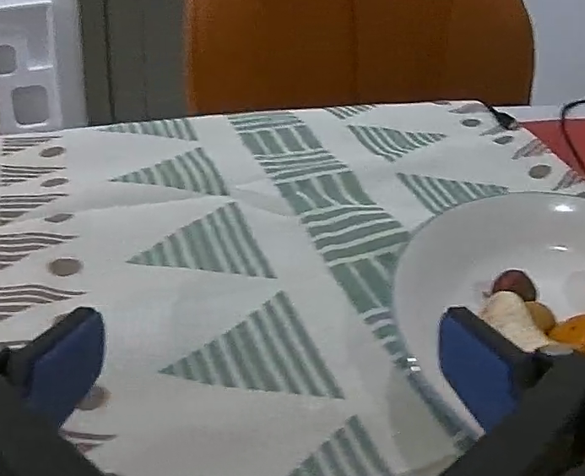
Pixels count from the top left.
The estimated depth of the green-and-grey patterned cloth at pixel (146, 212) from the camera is thirty-seven centimetres.
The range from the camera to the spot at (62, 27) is one hundred forty-eight centimetres.
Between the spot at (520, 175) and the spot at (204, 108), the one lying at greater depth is the spot at (204, 108).
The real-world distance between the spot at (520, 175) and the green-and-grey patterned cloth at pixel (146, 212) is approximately twenty-six centimetres.
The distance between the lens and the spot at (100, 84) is one hundred sixty centimetres.
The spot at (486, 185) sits forty-two centimetres from the camera.
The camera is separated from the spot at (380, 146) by forty-six centimetres.
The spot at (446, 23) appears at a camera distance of seventy-seven centimetres.
